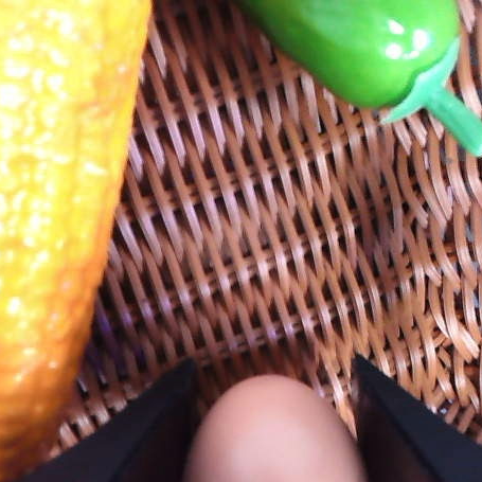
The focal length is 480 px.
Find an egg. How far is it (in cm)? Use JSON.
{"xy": [272, 447], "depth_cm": 9.2}
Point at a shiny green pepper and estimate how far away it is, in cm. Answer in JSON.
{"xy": [380, 53], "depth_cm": 9.8}
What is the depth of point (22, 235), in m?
0.078
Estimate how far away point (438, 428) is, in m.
0.088
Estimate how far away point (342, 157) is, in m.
0.132
